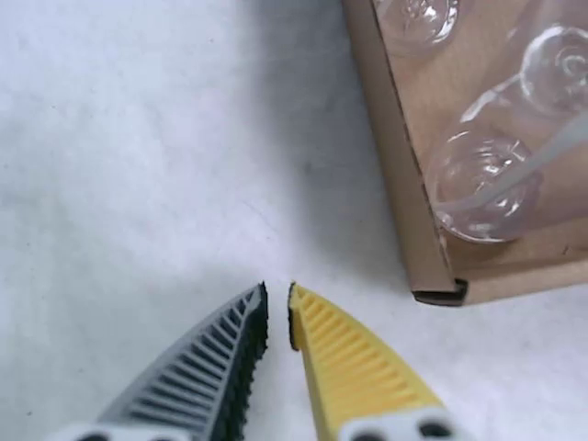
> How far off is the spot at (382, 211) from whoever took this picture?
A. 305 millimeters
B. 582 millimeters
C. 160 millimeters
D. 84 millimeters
C.
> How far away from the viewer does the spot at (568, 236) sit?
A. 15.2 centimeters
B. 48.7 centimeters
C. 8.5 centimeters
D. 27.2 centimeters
A.
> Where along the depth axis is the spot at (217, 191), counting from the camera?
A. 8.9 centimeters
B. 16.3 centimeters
B.
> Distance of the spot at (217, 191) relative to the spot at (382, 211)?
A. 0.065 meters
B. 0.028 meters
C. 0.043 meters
A.
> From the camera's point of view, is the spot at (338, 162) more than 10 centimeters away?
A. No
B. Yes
B.
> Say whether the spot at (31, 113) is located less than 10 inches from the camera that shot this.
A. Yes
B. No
A.
